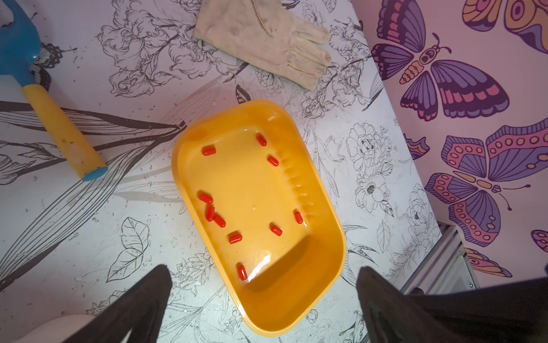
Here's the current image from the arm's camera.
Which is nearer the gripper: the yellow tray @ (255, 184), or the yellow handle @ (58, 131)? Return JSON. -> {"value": "yellow tray"}
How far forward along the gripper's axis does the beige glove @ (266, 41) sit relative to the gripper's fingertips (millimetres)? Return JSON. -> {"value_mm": 332}
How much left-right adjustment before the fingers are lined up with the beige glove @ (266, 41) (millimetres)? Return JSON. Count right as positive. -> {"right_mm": 4}
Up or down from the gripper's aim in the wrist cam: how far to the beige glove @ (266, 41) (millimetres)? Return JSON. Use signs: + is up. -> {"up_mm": 122}
